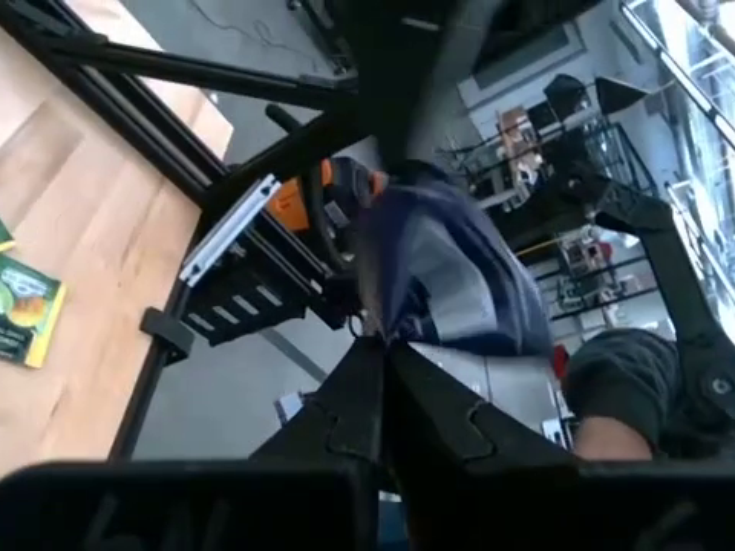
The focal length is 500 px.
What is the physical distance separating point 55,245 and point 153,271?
10.1cm

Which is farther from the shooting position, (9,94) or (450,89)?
(9,94)

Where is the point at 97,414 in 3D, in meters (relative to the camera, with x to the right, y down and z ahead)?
(-0.221, 0.113, 0.390)

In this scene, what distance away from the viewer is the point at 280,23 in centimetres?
322.7

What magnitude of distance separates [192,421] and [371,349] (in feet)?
5.03

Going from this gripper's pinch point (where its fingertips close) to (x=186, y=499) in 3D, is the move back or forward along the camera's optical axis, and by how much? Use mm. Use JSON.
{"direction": "back", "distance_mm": 76}

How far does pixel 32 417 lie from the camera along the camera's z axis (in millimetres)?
347

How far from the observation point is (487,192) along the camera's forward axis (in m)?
4.98

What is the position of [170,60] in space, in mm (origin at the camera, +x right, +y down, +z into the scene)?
(-191, -208, 468)

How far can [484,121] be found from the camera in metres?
5.12

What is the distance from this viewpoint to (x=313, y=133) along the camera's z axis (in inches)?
20.47

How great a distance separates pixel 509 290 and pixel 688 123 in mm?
5515

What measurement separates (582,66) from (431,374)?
567.7cm

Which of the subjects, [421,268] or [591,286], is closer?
[421,268]

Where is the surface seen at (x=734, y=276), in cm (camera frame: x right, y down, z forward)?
(319.3, 0.8, 448.8)

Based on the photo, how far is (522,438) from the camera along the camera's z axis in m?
0.06

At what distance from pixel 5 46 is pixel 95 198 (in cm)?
15.5

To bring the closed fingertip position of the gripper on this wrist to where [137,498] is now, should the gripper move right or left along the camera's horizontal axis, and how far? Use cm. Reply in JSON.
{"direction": "left", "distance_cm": 2.0}

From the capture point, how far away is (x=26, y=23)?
1.436 feet

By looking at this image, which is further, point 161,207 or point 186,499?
point 161,207

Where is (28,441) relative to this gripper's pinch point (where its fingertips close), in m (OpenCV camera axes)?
(-0.248, 0.100, 0.228)

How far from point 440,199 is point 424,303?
22 millimetres

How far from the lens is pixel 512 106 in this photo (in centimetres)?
499.2

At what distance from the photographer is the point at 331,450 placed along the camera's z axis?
6.1cm

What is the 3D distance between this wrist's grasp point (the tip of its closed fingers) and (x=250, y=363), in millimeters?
1767

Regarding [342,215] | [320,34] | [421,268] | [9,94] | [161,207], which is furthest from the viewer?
[320,34]

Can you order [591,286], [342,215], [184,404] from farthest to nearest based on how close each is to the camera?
[591,286]
[342,215]
[184,404]
